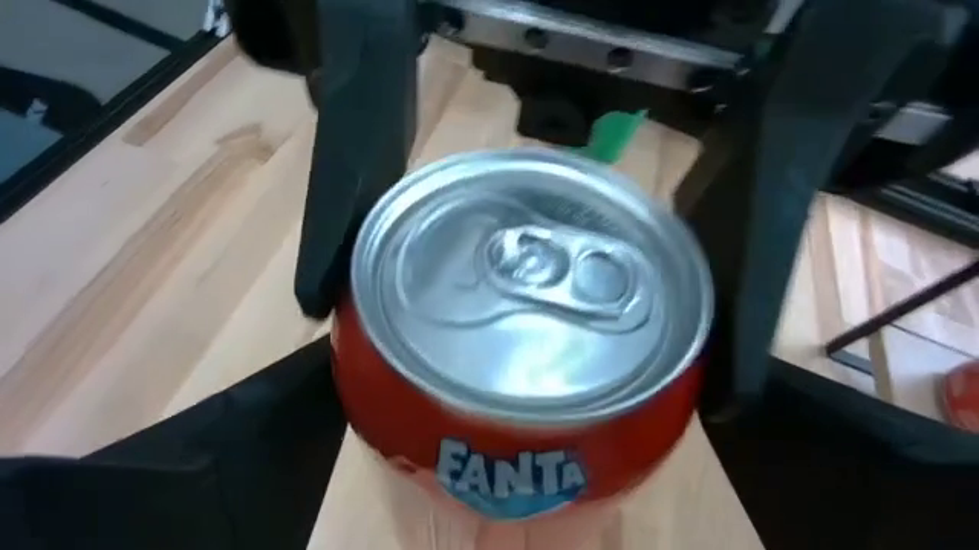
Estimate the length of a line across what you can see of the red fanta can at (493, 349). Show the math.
Actual size ≈ 5.7 cm
Endpoints: (334, 349), (701, 349)
Size in the image = 701 - 334 = 367 px
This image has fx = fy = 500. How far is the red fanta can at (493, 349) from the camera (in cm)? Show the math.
Depth = focal length · actual size / size in the image = 500 · 5.7 / 367 = 7.8 cm
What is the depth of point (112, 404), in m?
0.244
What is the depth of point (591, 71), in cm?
12.1
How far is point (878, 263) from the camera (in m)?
0.439
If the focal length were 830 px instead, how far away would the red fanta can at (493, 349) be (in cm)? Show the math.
Depth = focal length · actual size / size in the image = 830 · 5.7 / 367 = 12.9 cm
